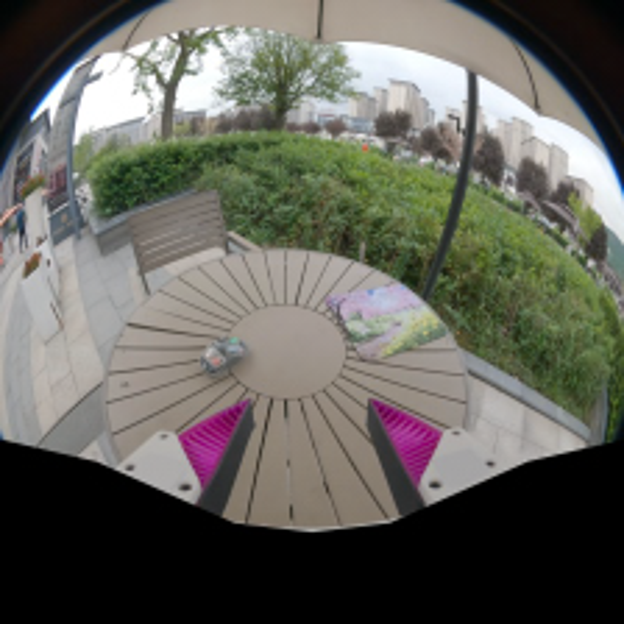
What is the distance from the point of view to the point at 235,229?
8.256ft

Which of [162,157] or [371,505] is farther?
[162,157]

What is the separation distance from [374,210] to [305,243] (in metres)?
0.728

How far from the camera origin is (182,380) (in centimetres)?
40.5

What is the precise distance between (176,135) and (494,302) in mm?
5628

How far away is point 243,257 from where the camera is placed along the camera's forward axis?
754 millimetres

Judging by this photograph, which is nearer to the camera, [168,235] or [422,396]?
[422,396]

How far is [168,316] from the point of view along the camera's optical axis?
0.521 m

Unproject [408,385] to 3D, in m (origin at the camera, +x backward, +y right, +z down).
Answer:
(-0.447, 0.192, 0.150)

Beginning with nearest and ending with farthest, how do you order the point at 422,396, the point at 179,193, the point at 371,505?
1. the point at 371,505
2. the point at 422,396
3. the point at 179,193

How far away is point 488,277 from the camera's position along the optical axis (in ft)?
4.681

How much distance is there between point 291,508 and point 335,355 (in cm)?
31.4

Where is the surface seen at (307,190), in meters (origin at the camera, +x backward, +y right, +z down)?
(-2.120, -0.043, -1.141)

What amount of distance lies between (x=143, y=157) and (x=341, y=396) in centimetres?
360.7

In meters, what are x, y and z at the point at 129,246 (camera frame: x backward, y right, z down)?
(-2.283, -2.253, -0.796)

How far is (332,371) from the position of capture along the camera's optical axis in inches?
18.30

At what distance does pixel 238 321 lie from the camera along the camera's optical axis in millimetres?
539

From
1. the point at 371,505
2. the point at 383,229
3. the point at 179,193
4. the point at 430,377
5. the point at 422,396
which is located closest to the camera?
the point at 371,505

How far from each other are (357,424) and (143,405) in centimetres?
39.4

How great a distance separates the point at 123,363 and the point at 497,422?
6.286 feet

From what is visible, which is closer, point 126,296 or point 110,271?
point 126,296

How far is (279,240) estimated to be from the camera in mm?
2427

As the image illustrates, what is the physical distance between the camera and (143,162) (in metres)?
2.157
